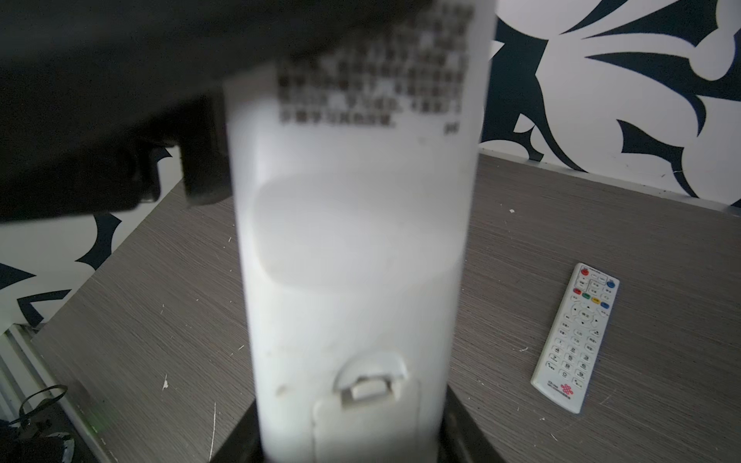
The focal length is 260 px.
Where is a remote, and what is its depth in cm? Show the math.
Position in the image: (564, 369)
Edges: (553, 401), (600, 271)
Span in the image = √((600 − 553)² + (401 − 271)²) = 138 px
True span ≈ 18.2 cm
Depth = focal length × true span / span in the image = 260 × 18.2 / 138 = 34.3 cm
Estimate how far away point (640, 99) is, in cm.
37.3
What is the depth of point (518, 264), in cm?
40.3
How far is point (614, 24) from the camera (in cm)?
33.3
